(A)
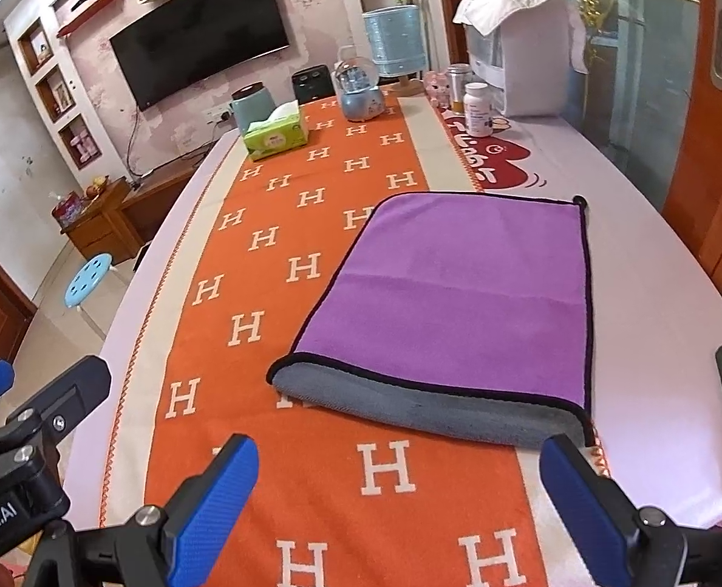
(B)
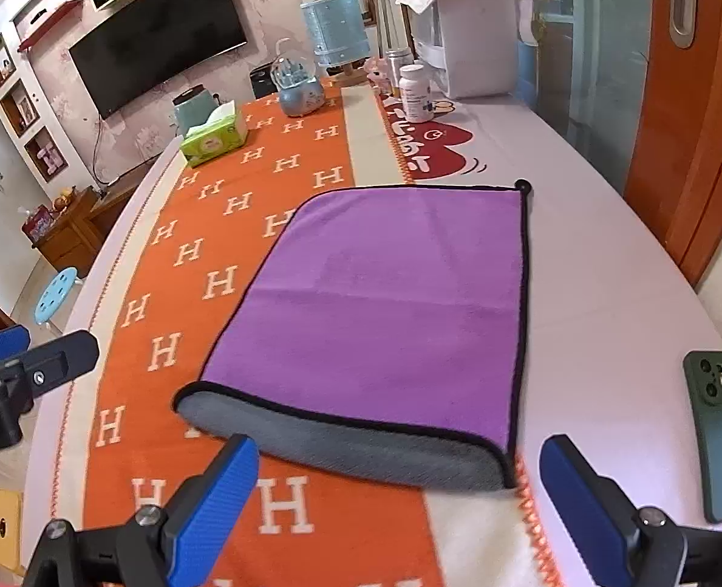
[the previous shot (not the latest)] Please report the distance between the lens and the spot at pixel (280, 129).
74.3 centimeters
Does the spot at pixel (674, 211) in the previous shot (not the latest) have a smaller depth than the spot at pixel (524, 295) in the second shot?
no
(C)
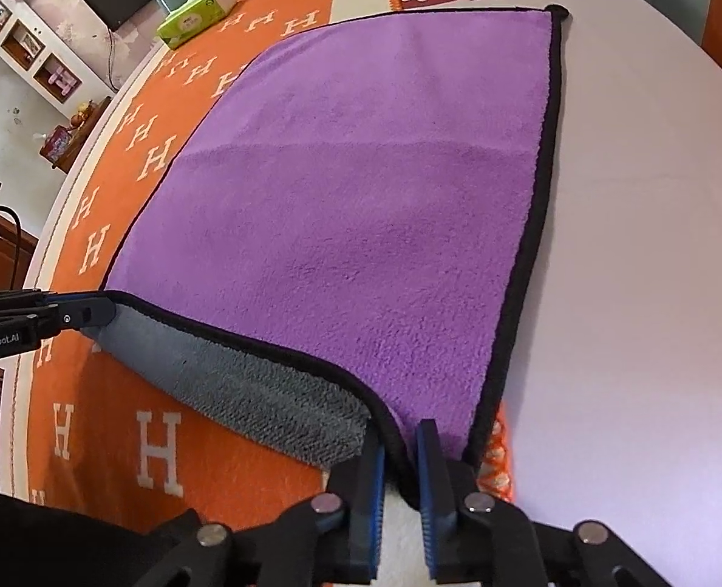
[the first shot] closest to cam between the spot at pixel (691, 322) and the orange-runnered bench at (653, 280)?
the spot at pixel (691, 322)
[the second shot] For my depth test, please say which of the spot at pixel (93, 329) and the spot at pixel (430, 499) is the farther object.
the spot at pixel (93, 329)
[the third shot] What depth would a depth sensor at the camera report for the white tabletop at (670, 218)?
12.7 centimeters
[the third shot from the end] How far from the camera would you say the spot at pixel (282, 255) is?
51.3 centimeters
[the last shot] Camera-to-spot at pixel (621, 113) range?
15.9 centimeters
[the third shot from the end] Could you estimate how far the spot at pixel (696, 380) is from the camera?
24.5 centimeters
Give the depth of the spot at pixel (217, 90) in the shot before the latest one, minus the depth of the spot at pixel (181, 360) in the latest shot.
180.8 centimeters
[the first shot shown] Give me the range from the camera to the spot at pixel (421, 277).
41.1 centimeters
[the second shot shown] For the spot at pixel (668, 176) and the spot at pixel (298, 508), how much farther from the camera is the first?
5.5 centimeters
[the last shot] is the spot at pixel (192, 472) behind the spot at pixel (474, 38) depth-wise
no
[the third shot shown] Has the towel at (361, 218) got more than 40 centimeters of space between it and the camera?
no
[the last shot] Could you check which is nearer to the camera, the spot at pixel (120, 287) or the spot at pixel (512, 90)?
the spot at pixel (512, 90)
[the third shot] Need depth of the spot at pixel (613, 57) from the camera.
18.0 centimeters
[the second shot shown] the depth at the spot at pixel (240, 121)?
73.0 centimeters
